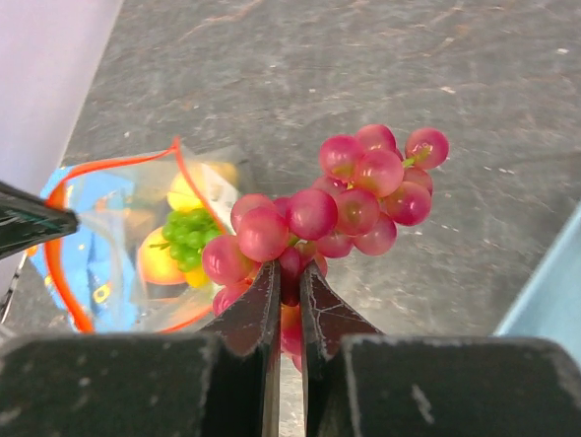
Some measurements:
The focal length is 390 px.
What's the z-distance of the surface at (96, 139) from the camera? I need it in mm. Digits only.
666
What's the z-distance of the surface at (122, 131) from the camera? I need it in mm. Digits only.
640
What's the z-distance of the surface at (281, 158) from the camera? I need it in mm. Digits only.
488
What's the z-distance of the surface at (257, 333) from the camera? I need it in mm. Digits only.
77
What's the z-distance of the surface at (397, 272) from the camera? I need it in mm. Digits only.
393
